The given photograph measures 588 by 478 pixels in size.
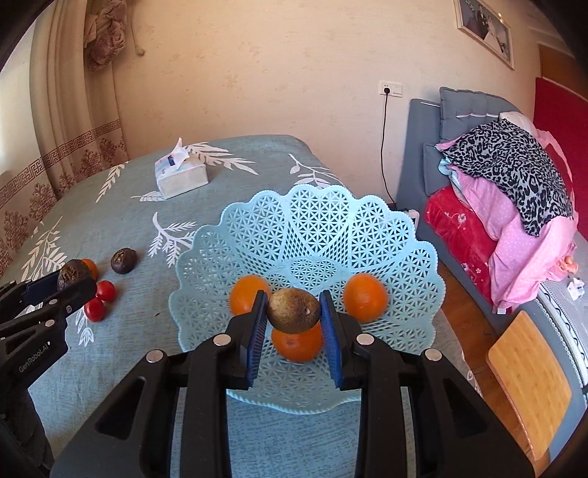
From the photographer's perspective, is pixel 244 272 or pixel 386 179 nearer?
pixel 244 272

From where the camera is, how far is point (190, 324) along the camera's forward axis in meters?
0.15

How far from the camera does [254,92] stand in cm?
96.4

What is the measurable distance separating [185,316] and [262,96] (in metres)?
1.16

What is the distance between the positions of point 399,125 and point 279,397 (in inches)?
62.05

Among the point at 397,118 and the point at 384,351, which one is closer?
the point at 384,351

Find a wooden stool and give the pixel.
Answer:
(529,382)

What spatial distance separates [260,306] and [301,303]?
0.02 meters

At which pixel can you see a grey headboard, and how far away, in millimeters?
[467, 118], 952 millimeters

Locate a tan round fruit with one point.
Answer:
(293, 310)

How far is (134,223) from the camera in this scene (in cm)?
31.6

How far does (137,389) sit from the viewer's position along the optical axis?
0.05 metres

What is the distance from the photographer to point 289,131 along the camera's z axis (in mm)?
1133

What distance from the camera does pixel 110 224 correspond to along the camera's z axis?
0.32 m

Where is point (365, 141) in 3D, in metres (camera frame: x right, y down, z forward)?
(0.460, -0.617, 1.257)

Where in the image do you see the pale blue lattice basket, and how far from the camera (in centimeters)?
[312,235], 25.3 centimeters

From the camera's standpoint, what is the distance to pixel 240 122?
3.430ft

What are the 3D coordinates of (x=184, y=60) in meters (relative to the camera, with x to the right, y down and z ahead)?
(-0.527, -0.894, 0.759)

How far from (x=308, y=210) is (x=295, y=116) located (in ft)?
3.44

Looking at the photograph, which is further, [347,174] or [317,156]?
[347,174]

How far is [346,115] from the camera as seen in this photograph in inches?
44.70
